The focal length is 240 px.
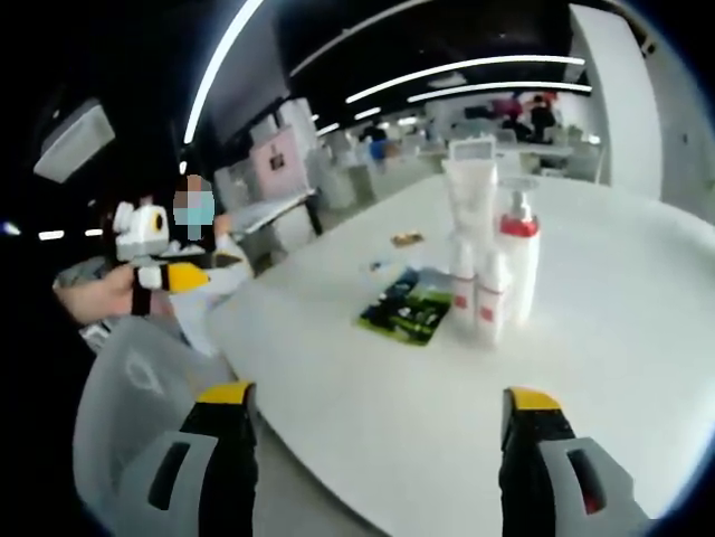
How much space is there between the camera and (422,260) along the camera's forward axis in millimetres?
429

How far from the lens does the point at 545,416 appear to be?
6.4 cm

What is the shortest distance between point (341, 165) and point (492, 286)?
3619 millimetres

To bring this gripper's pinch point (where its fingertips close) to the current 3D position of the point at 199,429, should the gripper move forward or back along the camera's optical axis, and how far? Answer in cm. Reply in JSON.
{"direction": "back", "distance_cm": 7.0}

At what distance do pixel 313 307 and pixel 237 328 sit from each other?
0.17m

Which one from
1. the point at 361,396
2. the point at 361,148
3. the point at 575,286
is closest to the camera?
the point at 361,396

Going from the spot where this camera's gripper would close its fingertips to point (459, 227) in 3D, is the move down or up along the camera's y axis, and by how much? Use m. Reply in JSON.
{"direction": "up", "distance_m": 0.111}

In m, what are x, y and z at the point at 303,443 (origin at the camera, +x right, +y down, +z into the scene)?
(-0.070, 0.165, 0.191)

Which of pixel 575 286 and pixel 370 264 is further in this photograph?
pixel 370 264

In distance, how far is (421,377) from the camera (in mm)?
230

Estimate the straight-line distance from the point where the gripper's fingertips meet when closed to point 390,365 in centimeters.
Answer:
13.4

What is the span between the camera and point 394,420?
0.20m

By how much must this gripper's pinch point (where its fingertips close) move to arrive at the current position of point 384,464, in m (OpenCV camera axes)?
(-0.001, 0.104, 0.032)

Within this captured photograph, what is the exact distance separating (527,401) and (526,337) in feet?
0.60

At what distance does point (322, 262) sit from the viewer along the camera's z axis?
21.52 inches

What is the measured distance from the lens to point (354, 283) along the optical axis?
1.387ft

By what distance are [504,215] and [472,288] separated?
7.8cm

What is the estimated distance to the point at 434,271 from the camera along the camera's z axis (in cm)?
38.3

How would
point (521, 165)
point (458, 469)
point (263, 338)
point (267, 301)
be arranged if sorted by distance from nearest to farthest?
point (458, 469), point (263, 338), point (267, 301), point (521, 165)

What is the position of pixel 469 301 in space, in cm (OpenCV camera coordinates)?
(9.7, 2.1, 22.3)

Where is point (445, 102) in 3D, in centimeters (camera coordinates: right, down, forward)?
(142.1, -348.2, 352.6)

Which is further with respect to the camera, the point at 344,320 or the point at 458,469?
the point at 344,320

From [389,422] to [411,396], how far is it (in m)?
0.04

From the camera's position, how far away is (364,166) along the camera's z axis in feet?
10.05

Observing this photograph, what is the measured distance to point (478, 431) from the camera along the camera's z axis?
0.530 feet

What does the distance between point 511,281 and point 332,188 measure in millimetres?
3695
